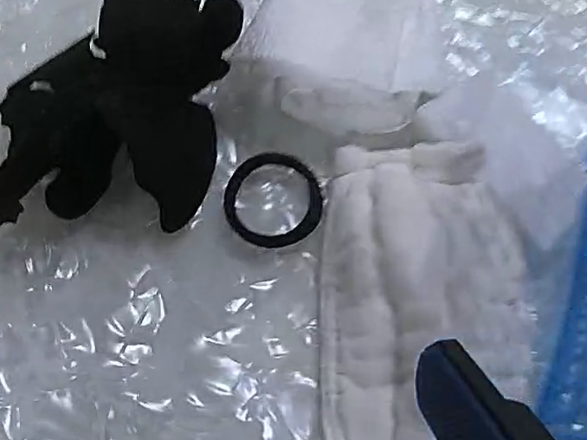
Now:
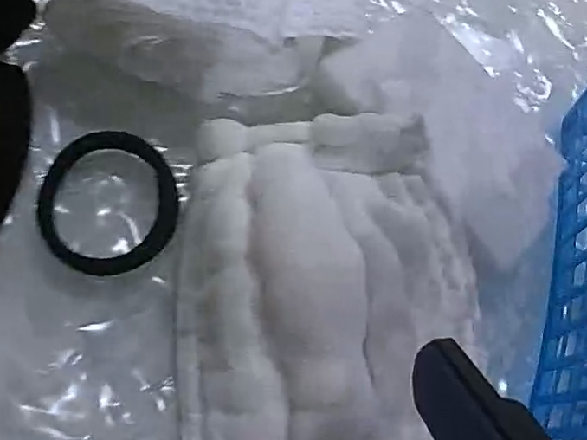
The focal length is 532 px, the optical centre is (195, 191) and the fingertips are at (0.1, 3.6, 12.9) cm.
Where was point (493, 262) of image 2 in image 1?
[536, 243]
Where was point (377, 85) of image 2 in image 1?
[456, 124]
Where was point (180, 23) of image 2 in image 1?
[321, 80]
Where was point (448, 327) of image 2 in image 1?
[503, 287]
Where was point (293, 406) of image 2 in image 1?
[398, 330]
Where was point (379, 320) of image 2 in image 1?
[454, 280]
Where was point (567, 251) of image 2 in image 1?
out of view
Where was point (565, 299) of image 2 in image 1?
out of view
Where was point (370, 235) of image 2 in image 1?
[451, 222]
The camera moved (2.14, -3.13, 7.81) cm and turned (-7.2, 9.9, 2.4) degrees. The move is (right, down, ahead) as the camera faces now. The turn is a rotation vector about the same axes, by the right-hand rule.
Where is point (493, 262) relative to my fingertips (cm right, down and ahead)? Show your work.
In image 1: (536, 243)
Lens distortion: large, but it mostly cancels out here
With the camera's turn undone = (536, 243) rotated by (7.2, -9.9, -2.4) degrees = (418, 163)
Shift in y = 163 − 262 = -99 px
Pixels from centre = 163 − 191 = -28 px
Depth = (focal length × move down − pixels from centre × move ahead) ÷ shift = (532 × (-3.13) − (-28) × 7.81) ÷ (-99) = (-1665.16 − (-218.68)) ÷ (-99) = -1446.48 ÷ (-99) = 14.6 cm
Right of the camera ≈ 9.3 cm
Down from the camera ≈ 2.2 cm
Offset = (right, down, depth) − fingertips = (9.3, 2.2, 14.6) − (0.1, 3.6, 12.9) = (9.2, -1.4, 1.7) cm
Would the fingertips close on that exact spot? no
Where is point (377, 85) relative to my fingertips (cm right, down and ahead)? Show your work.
In image 1: (456, 124)
Lens distortion: too large to triangulate
Depth by eye ≈ 16.7 cm
Right of the camera ≈ 6.1 cm
Down from the camera ≈ -3.5 cm
Offset = (right, down, depth) − fingertips = (6.1, -3.5, 16.7) − (0.1, 3.6, 12.9) = (6.0, -7.1, 3.8) cm
Would the fingertips close on that exact spot? no
